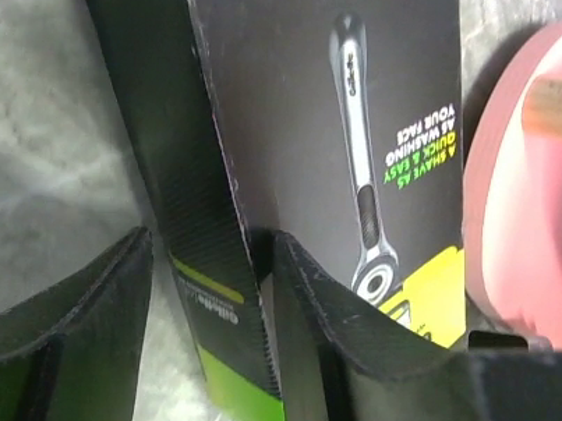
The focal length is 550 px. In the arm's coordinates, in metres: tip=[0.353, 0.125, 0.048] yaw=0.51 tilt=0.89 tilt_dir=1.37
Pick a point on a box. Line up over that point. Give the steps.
Box: at (276, 14)
Where the gripper would land: (210, 242)
Error right in the picture ≈ 0.009 m
Error up in the picture ≈ 0.059 m
Picture right, in the arm's axes = (cos(yaw), sin(yaw)) = (cos(0.51), sin(0.51)) = (0.873, 0.488)
Picture up, in the arm's axes = (-sin(yaw), cos(yaw)) = (-0.488, 0.873)
Move = error right * picture right + error up * picture up = 0.009 * (0.873, 0.488) + 0.059 * (-0.488, 0.873) = (-0.021, 0.056) m
Target = tip + move = (0.353, 0.125) + (-0.021, 0.056) = (0.332, 0.181) m
Distance to move = sqrt((-0.021)^2 + 0.056^2) = 0.060 m
Lined up before moving (within 0.02 m)? 0.060 >= 0.02, so no
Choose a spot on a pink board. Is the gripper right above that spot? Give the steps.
Pink board: at (555, 209)
Where the gripper would land: (210, 242)
Error right in the picture ≈ 0.271 m
Error up in the picture ≈ -0.048 m (measured in the arm's xy plane; from this camera angle, the point appears above the landing spot)
Picture right, in the arm's axes = (cos(yaw), sin(yaw)) = (cos(0.51), sin(0.51)) = (0.873, 0.488)
Picture up, in the arm's axes = (-sin(yaw), cos(yaw)) = (-0.488, 0.873)
Move = error right * picture right + error up * picture up = 0.271 * (0.873, 0.488) + (-0.048) * (-0.488, 0.873) = (0.260, 0.090) m
Target = tip + move = (0.353, 0.125) + (0.260, 0.090) = (0.613, 0.215) m
Distance to move = sqrt(0.260^2 + 0.090^2) = 0.275 m
Lined up (within 0.02 m)? 0.275 >= 0.02, so no
